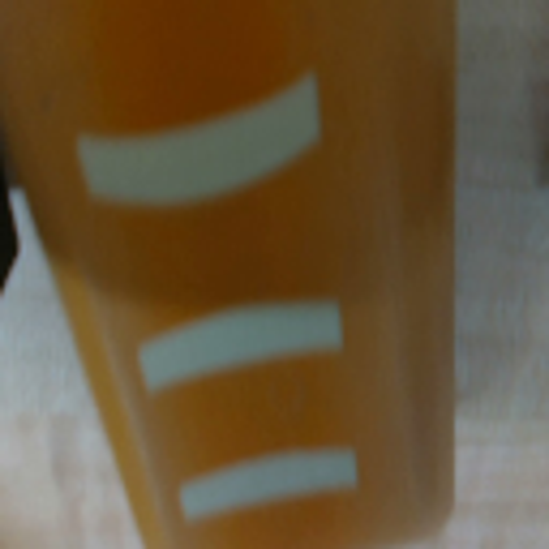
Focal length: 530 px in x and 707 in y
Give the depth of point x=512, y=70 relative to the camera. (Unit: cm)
6.8cm

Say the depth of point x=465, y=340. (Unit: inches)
3.3in

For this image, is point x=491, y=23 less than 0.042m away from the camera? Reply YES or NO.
NO

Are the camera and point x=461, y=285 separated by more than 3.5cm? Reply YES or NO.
YES

